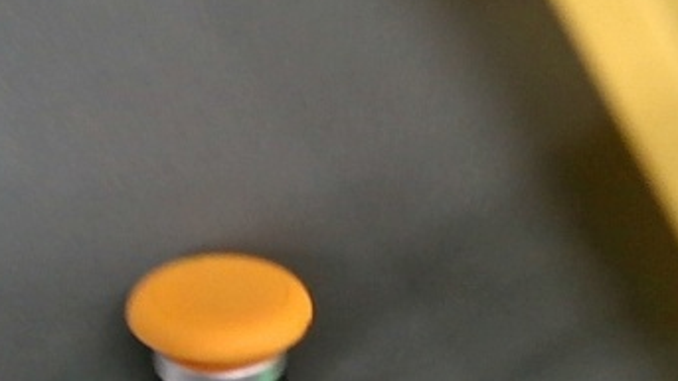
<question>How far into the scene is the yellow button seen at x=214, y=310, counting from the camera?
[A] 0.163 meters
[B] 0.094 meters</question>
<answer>[A] 0.163 meters</answer>
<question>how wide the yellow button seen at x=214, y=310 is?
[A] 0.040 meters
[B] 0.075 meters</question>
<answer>[A] 0.040 meters</answer>
